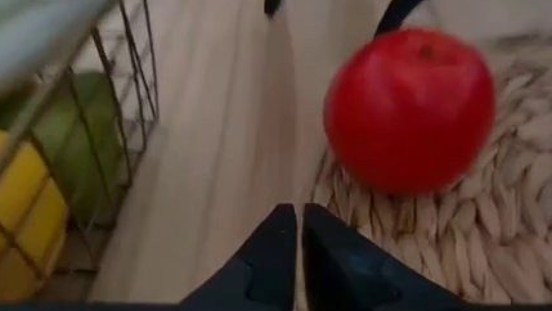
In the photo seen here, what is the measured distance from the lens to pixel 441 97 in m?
0.174

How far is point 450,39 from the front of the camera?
0.192 metres

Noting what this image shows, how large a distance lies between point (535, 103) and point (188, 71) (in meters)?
0.251

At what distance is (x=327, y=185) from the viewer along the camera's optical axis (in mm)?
239

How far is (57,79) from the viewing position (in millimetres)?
140

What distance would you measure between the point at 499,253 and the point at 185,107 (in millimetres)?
222

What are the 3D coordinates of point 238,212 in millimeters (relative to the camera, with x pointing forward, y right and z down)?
(241, -22, 33)

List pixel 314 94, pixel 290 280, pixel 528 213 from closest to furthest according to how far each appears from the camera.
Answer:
pixel 290 280, pixel 528 213, pixel 314 94

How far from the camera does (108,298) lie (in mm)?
212

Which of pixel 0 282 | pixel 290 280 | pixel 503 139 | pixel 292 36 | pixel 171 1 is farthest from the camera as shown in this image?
pixel 171 1

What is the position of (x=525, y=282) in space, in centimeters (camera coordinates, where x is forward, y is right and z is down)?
(19.7, 11.7, 6.0)

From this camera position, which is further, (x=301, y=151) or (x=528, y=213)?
(x=301, y=151)

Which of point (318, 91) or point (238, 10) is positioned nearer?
point (318, 91)

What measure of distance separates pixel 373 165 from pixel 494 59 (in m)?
0.170

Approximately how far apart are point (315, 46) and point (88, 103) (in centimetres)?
19.4

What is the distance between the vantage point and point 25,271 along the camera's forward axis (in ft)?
0.499

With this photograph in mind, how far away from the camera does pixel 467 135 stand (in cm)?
18.3

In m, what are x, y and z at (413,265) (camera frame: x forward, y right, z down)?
(0.205, 0.067, 0.054)

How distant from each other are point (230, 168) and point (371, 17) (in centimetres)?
20.2

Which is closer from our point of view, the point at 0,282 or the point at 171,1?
the point at 0,282

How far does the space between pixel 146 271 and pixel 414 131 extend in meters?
0.153

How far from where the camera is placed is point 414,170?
18.8 centimetres

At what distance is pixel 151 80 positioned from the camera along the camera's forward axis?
13.15 inches
